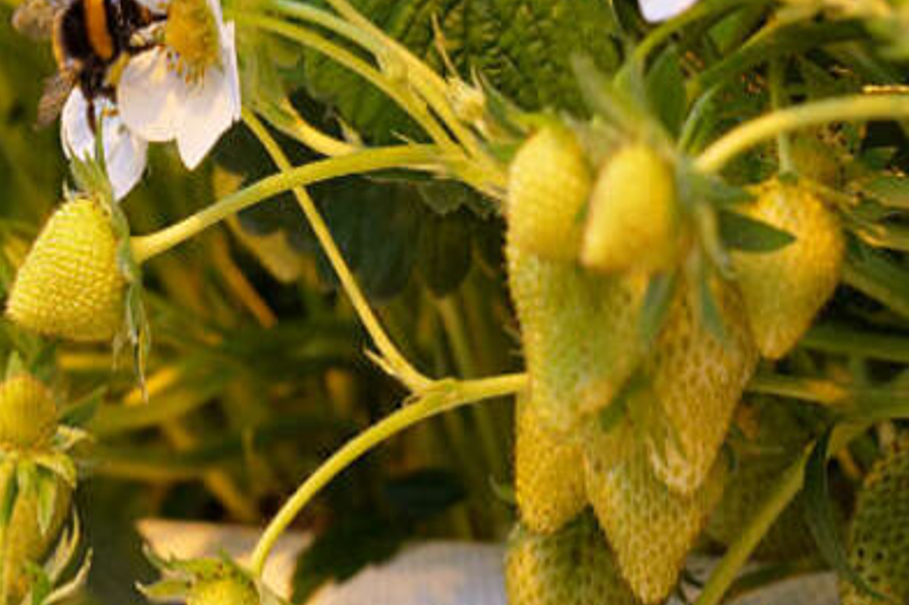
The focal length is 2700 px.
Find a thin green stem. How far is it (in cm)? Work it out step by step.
Pixel: (286, 186)
Edges: (131, 244), (446, 151)
Size in the image = √((446 - 131)² + (244 - 151)²) = 328 px
Actual size ≈ 4.2 cm
Depth = focal length × actual size / size in the image = 2700 × 4.2 / 328 = 34.6 cm
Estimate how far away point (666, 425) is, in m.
0.317
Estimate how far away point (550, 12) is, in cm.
35.7
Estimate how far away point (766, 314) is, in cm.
30.7
